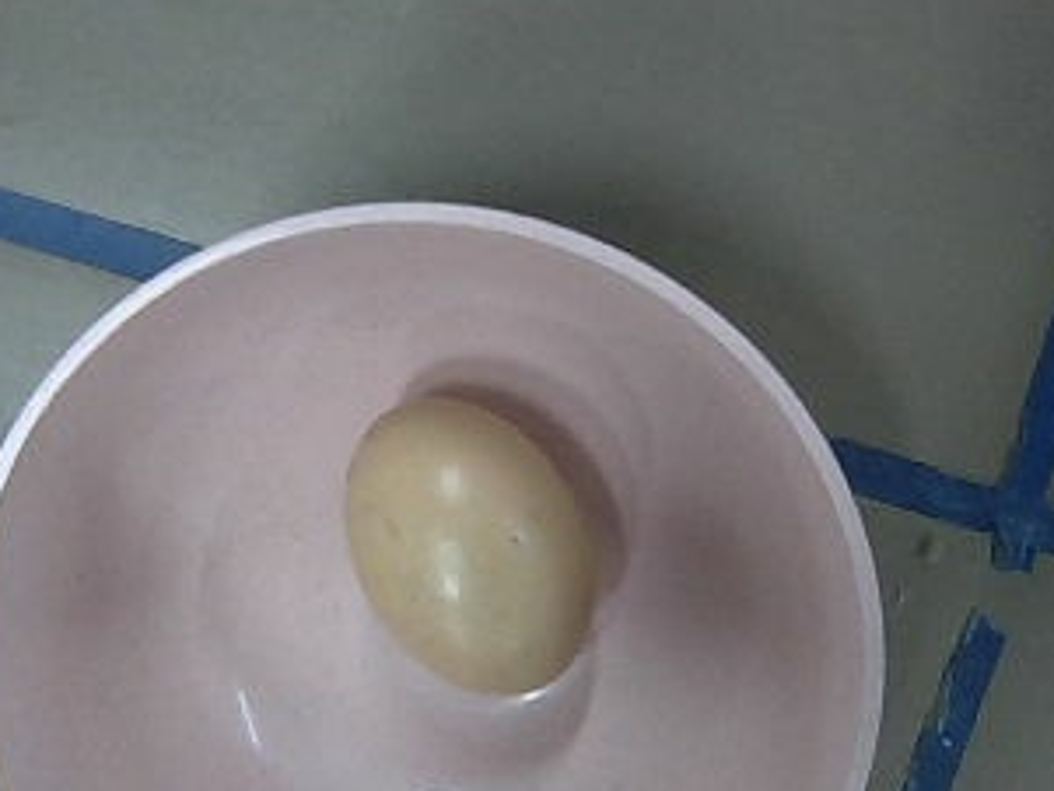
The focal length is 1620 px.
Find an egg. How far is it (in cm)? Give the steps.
Position in the image: (470, 533)
Opposite edges: (385, 418), (556, 675)
Apparent span = sqrt((556 - 385)**2 + (675 - 418)**2) = 309 px
Physical span ~ 5.6 cm
Depth = focal length * physical span / apparent span = 1620 * 5.6 / 309 = 29.4 cm
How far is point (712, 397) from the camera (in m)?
0.270
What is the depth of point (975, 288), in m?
0.313
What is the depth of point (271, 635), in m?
0.317
